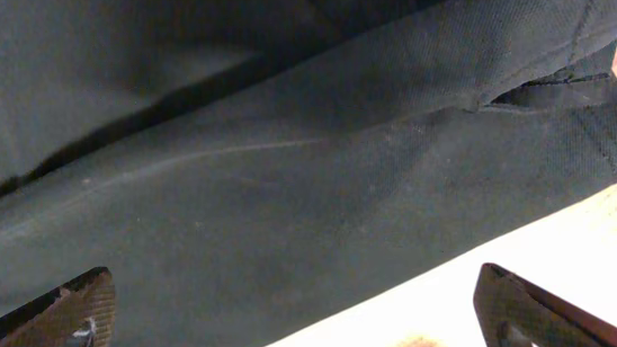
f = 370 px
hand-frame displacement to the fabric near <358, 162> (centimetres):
right by 2.9, up by 0.4 and forward by 7.3
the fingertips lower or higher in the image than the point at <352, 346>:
higher
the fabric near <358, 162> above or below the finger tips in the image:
above
